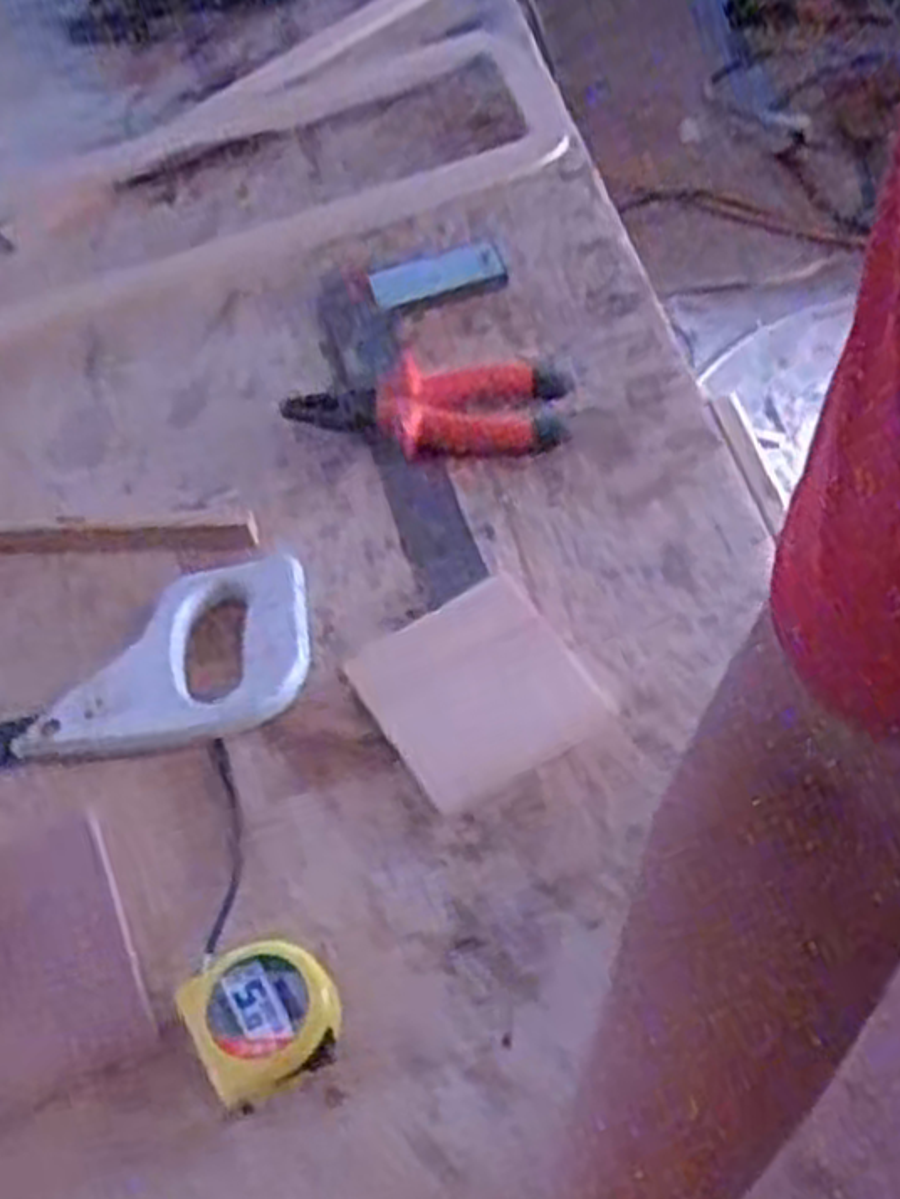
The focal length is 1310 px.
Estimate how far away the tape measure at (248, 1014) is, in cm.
59.9
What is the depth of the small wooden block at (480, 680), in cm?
71.1
